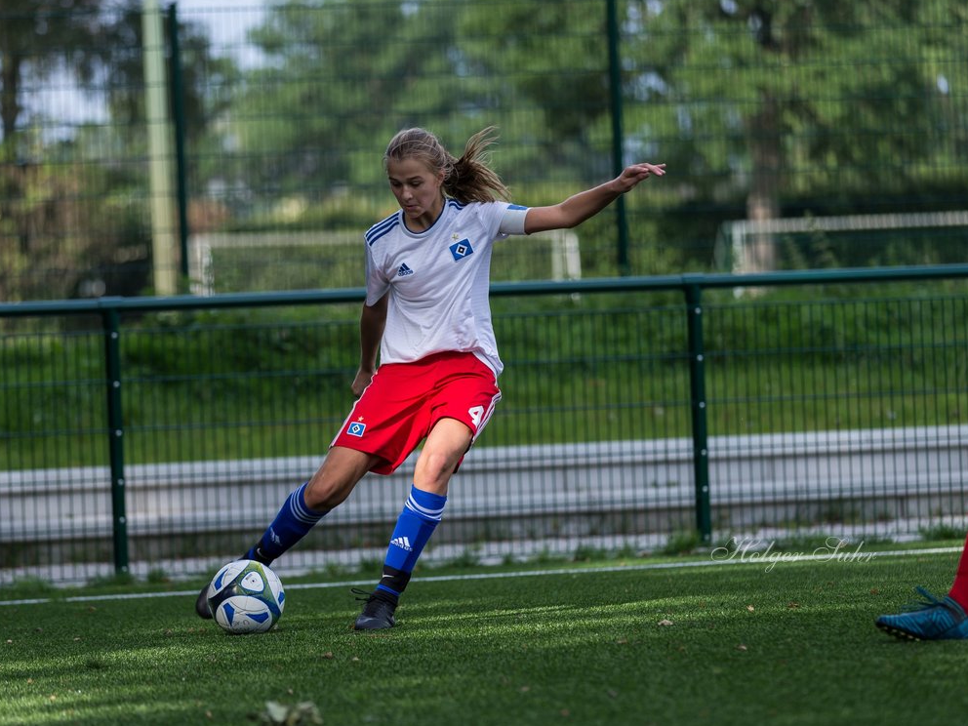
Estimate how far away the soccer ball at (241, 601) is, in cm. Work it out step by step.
Edge pixels: (206, 596), (285, 596)
Real size ≈ 29.8 cm
Size in the image = 285 - 206 = 79 px
Focal length ≈ 3020 px
Distance = focal length * real size / size in the image = 3020 * 29.8 / 79 = 1139.2 cm
